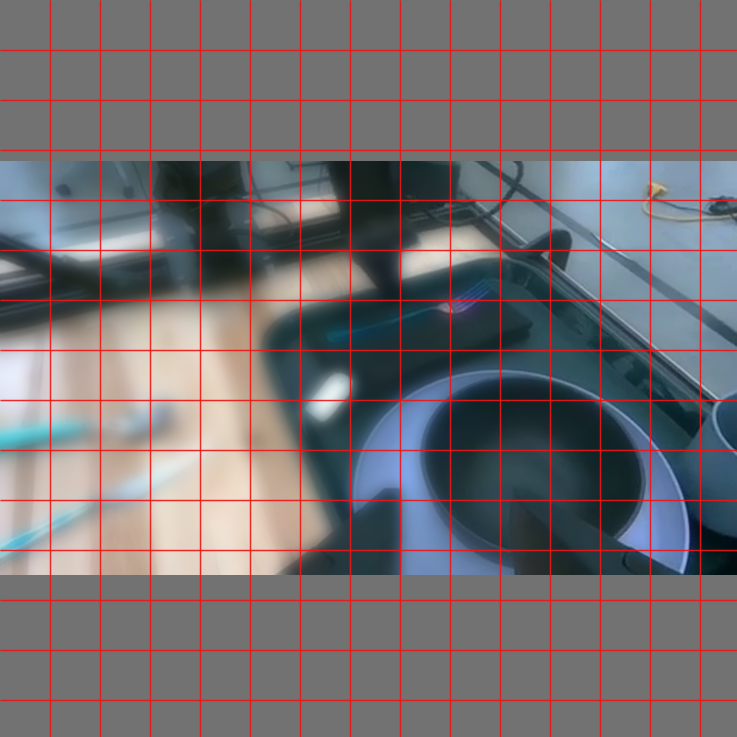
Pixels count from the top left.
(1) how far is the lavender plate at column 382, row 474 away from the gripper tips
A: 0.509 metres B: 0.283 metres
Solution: B
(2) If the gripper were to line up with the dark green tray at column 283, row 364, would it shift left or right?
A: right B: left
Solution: B
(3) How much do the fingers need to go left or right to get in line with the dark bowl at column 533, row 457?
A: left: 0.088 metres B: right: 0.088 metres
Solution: B
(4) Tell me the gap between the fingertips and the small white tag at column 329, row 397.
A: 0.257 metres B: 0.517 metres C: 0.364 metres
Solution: C
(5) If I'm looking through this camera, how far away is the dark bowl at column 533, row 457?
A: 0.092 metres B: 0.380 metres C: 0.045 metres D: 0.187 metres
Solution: B
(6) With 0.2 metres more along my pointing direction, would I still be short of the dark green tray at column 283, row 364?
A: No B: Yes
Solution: B
